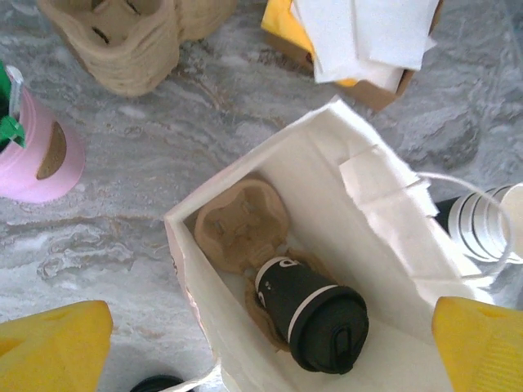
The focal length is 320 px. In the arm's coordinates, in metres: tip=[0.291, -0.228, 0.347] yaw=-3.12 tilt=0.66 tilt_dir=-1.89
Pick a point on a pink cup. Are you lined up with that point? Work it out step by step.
Pink cup: pixel (28, 183)
Going straight down, the gripper lands at: (209, 268)
Offset right in the picture ≈ -0.173 m
Offset up in the picture ≈ 0.082 m
Picture right, in the arm's axes = (cos(yaw), sin(yaw)) = (cos(-3.12), sin(-3.12)) = (-1.000, -0.022)
Picture up, in the arm's axes = (-sin(yaw), cos(yaw)) = (0.022, -1.000)
Move = offset right × picture right + offset up × picture up = -0.173 × (-1.000, -0.022) + 0.082 × (0.022, -1.000) = (0.175, -0.078) m
Goal = tip + move = (0.291, -0.228) + (0.175, -0.078) = (0.466, -0.306) m
Length of the move = √(0.175² + (-0.078)²) = 0.192 m
Lined up (within 0.02 m)? 0.192 ≥ 0.02, so no
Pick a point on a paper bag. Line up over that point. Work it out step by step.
Paper bag: pixel (362, 210)
Going straight down, the gripper lands at: (209, 268)
Offset right in the picture ≈ 0.094 m
Offset up in the picture ≈ 0.047 m
Picture right, in the arm's axes = (cos(yaw), sin(yaw)) = (cos(-3.12), sin(-3.12)) = (-1.000, -0.022)
Picture up, in the arm's axes = (-sin(yaw), cos(yaw)) = (0.022, -1.000)
Move = offset right × picture right + offset up × picture up = 0.094 × (-1.000, -0.022) + 0.047 × (0.022, -1.000) = (-0.093, -0.049) m
Goal = tip + move = (0.291, -0.228) + (-0.093, -0.049) = (0.198, -0.277) m
Length of the move = √((-0.093)² + (-0.049)²) = 0.105 m
Lined up before moving (within 0.02 m)? 0.105 ≥ 0.02, so no
